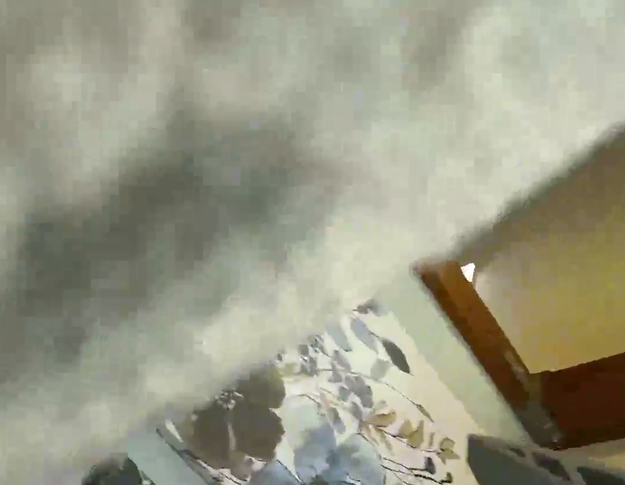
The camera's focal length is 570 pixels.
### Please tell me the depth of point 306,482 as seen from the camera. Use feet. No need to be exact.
That's 4 ft.

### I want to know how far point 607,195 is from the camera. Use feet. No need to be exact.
About 12 ft from the camera.

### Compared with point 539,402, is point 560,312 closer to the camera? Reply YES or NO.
NO

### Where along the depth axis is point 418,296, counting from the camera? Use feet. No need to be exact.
I'd say 6 ft.

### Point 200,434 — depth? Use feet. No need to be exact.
The camera is 4 ft from point 200,434.

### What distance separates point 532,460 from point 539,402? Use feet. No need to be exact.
The distance is about 8 ft.

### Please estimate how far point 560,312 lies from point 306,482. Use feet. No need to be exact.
Close to 7 ft.

